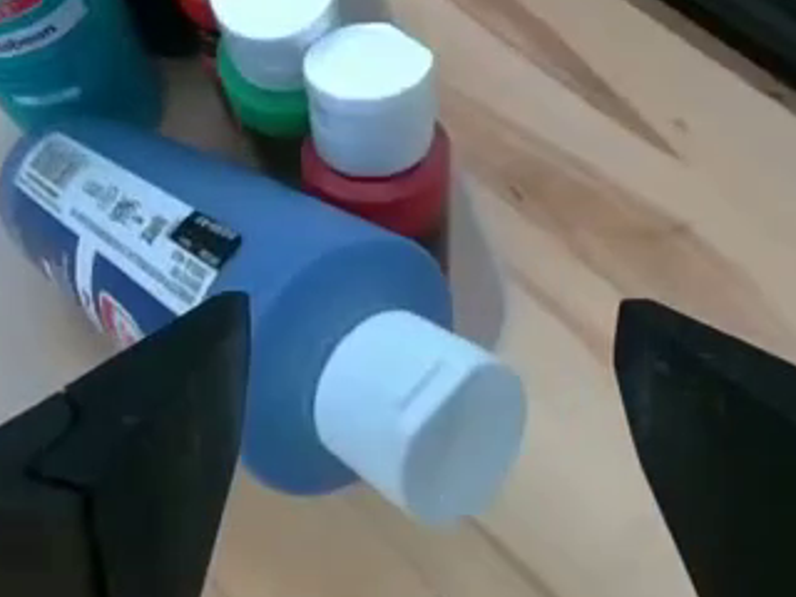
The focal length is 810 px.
(1) Find the true width of the white cap @ x=419, y=396. In centimetres, please. No need to be exact.
Solution: Approximately 3 cm
